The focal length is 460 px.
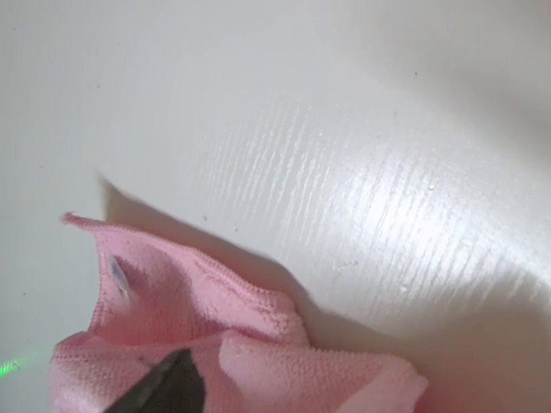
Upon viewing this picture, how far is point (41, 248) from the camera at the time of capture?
31.6 cm

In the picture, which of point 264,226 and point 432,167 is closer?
point 432,167

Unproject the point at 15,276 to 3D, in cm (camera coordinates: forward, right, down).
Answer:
(34.7, -14.6, 3.4)

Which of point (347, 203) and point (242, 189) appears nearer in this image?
point (347, 203)

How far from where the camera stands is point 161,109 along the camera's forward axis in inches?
8.22

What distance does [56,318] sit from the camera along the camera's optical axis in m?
0.336

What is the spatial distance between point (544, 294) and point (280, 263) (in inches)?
3.89

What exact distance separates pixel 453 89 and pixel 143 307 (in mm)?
188

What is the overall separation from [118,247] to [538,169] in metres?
0.204

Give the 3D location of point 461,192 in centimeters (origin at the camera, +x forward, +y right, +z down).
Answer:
(13.1, 5.5, -0.3)

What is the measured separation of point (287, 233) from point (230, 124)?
4.4 cm

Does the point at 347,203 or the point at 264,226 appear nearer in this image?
the point at 347,203

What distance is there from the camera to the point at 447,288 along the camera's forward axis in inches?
5.68

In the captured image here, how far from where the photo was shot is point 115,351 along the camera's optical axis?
22.8 cm

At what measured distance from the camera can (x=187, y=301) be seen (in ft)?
0.765

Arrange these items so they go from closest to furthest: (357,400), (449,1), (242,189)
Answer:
(449,1), (357,400), (242,189)

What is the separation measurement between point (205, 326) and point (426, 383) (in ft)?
0.372

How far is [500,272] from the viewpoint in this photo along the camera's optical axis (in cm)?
13.0

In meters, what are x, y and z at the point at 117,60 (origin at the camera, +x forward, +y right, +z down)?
(0.217, -0.063, -0.059)

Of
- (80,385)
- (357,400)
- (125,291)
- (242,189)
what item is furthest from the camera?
(125,291)

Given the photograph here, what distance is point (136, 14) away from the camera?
0.202 meters

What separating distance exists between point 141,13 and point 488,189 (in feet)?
0.497

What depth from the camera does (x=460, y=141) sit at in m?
0.126
